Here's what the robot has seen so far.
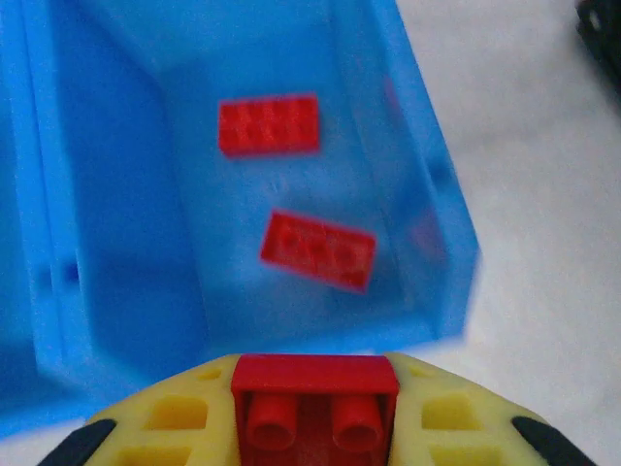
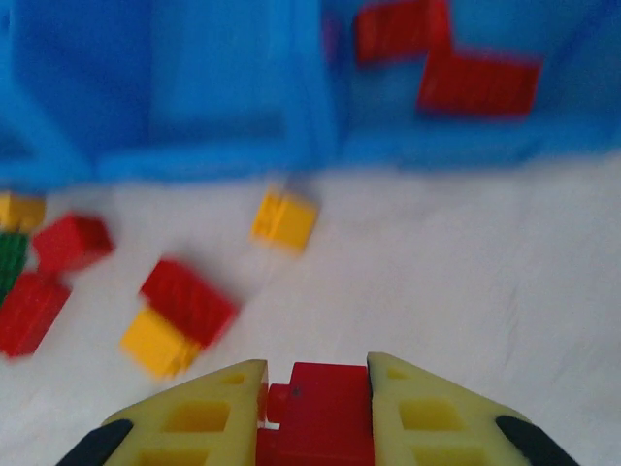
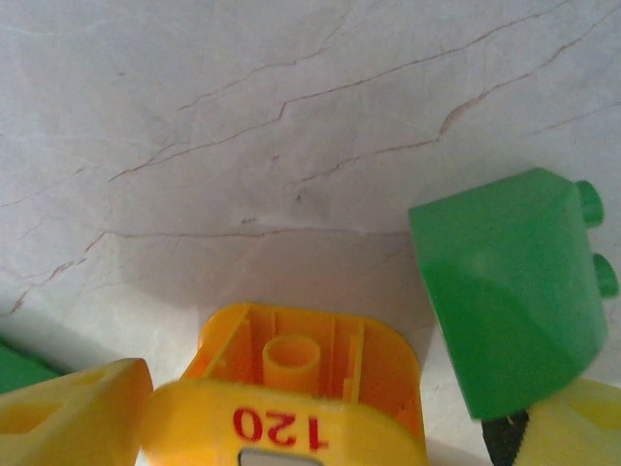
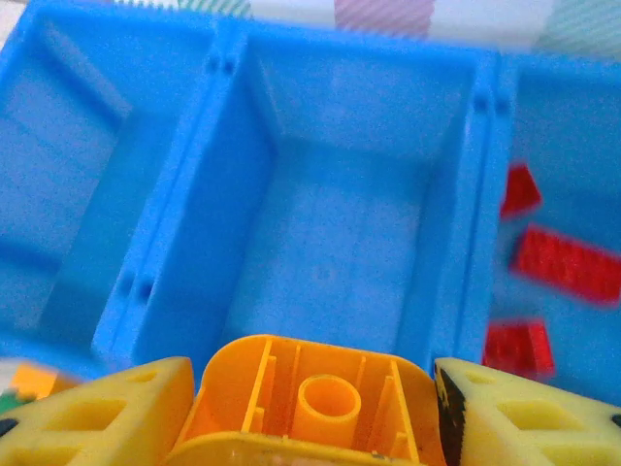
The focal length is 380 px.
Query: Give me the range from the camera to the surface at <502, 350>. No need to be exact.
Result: around 246 millimetres
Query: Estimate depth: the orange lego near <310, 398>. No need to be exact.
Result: around 86 millimetres
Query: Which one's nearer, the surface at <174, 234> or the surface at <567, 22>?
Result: the surface at <174, 234>
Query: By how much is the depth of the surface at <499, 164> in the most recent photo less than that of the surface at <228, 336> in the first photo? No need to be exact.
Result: 58 millimetres
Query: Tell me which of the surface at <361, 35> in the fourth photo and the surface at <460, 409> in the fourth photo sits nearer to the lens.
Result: the surface at <460, 409> in the fourth photo
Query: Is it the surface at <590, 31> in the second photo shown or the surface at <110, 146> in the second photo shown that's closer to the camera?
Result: the surface at <590, 31> in the second photo shown
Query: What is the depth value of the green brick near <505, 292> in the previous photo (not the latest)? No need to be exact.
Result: around 62 millimetres
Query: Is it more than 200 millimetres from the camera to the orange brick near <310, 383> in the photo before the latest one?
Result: no
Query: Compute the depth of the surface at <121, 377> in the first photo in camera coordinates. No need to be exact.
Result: around 153 millimetres
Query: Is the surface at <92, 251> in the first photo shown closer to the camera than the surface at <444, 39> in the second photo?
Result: yes
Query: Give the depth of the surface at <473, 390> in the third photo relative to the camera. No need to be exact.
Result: around 65 millimetres
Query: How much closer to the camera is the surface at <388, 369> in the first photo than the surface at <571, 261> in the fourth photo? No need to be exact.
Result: 183 millimetres
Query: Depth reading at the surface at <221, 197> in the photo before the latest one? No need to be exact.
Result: around 95 millimetres
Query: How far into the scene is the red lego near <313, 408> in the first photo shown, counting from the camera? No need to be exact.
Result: around 69 millimetres
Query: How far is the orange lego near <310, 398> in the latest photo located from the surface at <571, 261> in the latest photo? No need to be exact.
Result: around 243 millimetres
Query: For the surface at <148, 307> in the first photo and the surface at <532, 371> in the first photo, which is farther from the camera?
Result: the surface at <532, 371> in the first photo
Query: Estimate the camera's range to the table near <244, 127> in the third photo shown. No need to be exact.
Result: around 88 millimetres
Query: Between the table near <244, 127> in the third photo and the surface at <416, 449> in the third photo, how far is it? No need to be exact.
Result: around 77 millimetres
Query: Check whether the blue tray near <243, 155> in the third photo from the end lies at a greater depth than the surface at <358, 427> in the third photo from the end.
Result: yes
